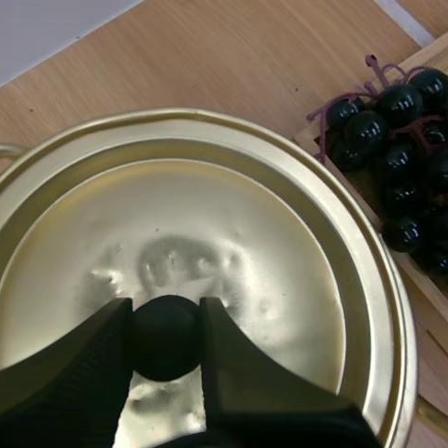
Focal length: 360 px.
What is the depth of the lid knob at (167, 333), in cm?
11.3
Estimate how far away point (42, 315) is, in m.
0.138
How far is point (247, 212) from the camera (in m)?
0.146
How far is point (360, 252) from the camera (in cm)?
13.9
